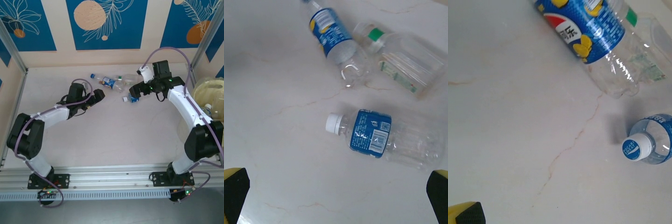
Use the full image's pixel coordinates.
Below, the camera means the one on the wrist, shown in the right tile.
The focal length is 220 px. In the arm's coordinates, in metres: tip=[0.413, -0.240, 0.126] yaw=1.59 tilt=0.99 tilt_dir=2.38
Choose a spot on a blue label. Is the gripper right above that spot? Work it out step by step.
Blue label: at (586, 30)
Going straight down, the gripper lands at: (487, 195)
Error right in the picture: about 0.061 m
Error up in the picture: about 0.149 m
Picture right, in the arm's axes = (cos(yaw), sin(yaw)) = (cos(1.59), sin(1.59)) = (-0.019, 1.000)
Picture up, in the arm's axes = (-sin(yaw), cos(yaw)) = (-1.000, -0.019)
Move = error right * picture right + error up * picture up = 0.061 * (-0.019, 1.000) + 0.149 * (-1.000, -0.019) = (-0.150, 0.058) m
Goal = tip + move = (0.413, -0.240) + (-0.150, 0.058) = (0.263, -0.182) m
Distance to move = sqrt((-0.150)^2 + 0.058^2) = 0.161 m
Lined up (within 0.02 m)? 0.161 >= 0.02, so no
